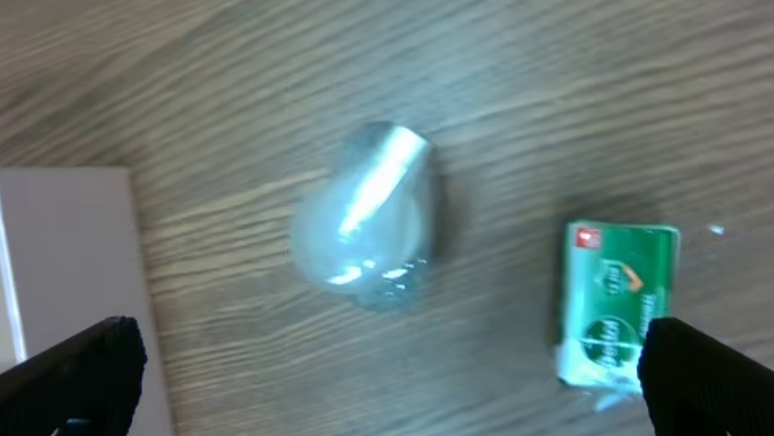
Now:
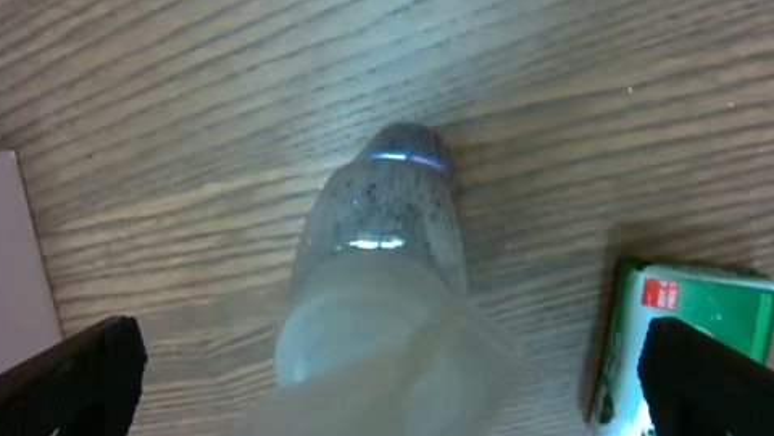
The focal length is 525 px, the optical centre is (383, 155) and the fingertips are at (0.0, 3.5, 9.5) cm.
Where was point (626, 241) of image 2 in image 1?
[568, 210]
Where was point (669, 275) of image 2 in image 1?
[594, 224]
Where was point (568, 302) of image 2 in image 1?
[528, 261]
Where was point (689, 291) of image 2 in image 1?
[609, 235]
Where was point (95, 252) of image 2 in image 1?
[181, 240]
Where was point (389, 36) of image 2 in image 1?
[390, 73]
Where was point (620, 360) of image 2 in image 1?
[565, 294]
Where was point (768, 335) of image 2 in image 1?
[668, 263]
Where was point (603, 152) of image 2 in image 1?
[544, 145]
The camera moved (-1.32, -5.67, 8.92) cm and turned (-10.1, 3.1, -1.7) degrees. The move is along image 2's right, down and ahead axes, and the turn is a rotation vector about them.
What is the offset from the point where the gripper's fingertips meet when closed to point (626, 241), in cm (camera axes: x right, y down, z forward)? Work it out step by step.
Same point in image 1: (568, 210)
Lens distortion: small
Corrected for the turn = (568, 210) rotated by (10.1, -3.1, 1.7) degrees = (536, 122)
Disparity in y = 122 - 241 = -119 px
Pixels from centre = 122 - 155 = -33 px
Depth = (focal length * move down - pixels from centre * move ahead) / disparity = (525 * (-5.67) - (-33) * 8.92) / (-119) = (-2976.75 - (-294.36)) / (-119) = -2682.39 / (-119) = 22.5 cm
Right of the camera = (x - centre x) * depth / focal length = (626 - 383) * 22.5 / 525 = 10.4 cm
Down from the camera = (y - centre y) * depth / focal length = (241 - 155) * 22.5 / 525 = 3.7 cm
Offset = (right, down, depth) - fingertips = (10.4, 3.7, 22.5) - (0.0, 3.5, 9.5) = (10.4, 0.2, 13.0) cm
Would closing now pinch that exact spot? no
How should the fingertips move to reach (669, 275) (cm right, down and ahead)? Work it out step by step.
Same point in image 1: (594, 224)
Lens distortion: small
Corrected for the turn = (594, 224) rotated by (10.1, -3.1, 1.7) degrees = (559, 136)
Disparity in y = 136 - 275 = -139 px
Pixels from centre = 136 - 155 = -19 px
Depth = (focal length * move down - pixels from centre * move ahead) / disparity = (525 * (-5.67) - (-19) * 8.92) / (-139) = (-2976.75 - (-169.48)) / (-139) = -2807.27 / (-139) = 20.2 cm
Right of the camera = (x - centre x) * depth / focal length = (669 - 383) * 20.2 / 525 = 11.0 cm
Down from the camera = (y - centre y) * depth / focal length = (275 - 155) * 20.2 / 525 = 4.6 cm
Offset = (right, down, depth) - fingertips = (11.0, 4.6, 20.2) - (0.0, 3.5, 9.5) = (11.0, 1.1, 10.7) cm
Would closing now pinch that exact spot? no
